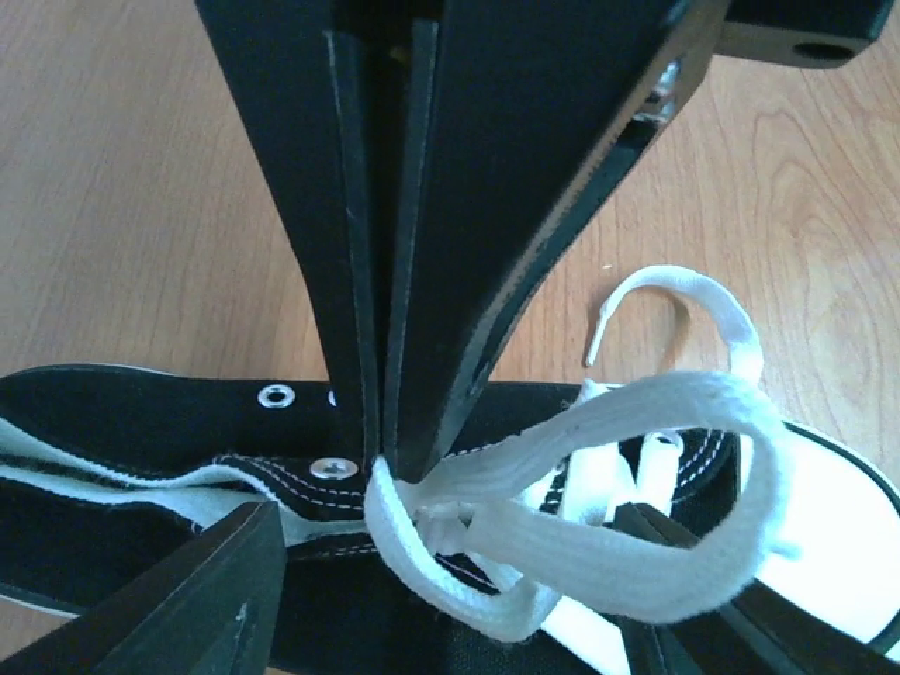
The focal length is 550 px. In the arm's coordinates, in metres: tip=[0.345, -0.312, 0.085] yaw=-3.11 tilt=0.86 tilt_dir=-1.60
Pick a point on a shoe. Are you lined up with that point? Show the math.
Shoe: at (123, 460)
Going straight down, the gripper lands at: (448, 538)
Offset right in the picture ~ -0.072 m
Offset up in the picture ~ 0.018 m
Picture right, in the arm's axes = (cos(yaw), sin(yaw)) = (cos(-3.11), sin(-3.11)) = (-1.000, -0.032)
Picture up, in the arm's axes = (-sin(yaw), cos(yaw)) = (0.032, -1.000)
Move = offset right * picture right + offset up * picture up = -0.072 * (-1.000, -0.032) + 0.018 * (0.032, -1.000) = (0.073, -0.016) m
Target = tip + move = (0.345, -0.312) + (0.073, -0.016) = (0.418, -0.328) m
Distance to move = sqrt(0.073**2 + (-0.016)**2) = 0.075 m
Lined up (within 0.02 m)? 0.075 >= 0.02, so no
